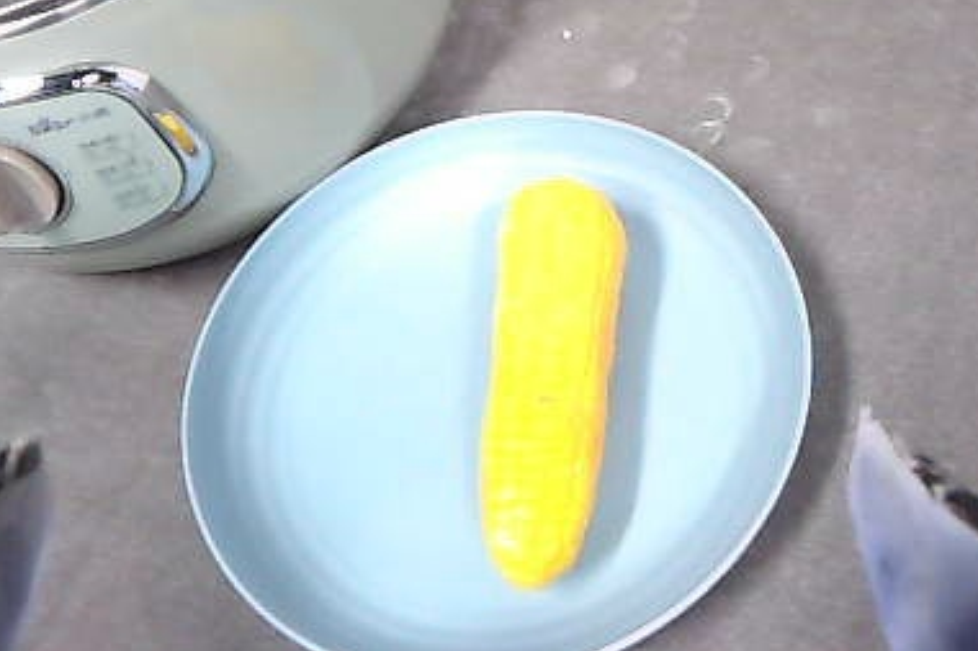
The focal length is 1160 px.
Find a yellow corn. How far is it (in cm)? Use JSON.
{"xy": [554, 376], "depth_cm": 33.7}
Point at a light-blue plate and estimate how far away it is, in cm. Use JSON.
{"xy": [315, 405], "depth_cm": 39.2}
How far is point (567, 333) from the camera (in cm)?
34.5
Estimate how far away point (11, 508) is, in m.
0.116
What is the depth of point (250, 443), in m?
0.384
